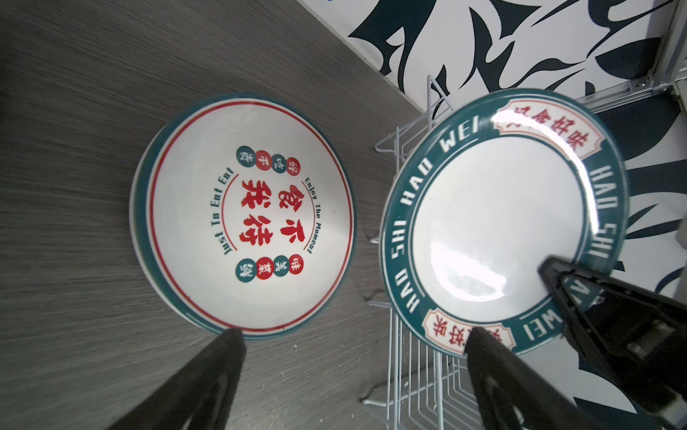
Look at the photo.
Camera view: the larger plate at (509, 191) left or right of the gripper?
right

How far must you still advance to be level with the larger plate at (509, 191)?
3.8 inches

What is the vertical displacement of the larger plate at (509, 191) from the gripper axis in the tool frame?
up: 0.8 inches

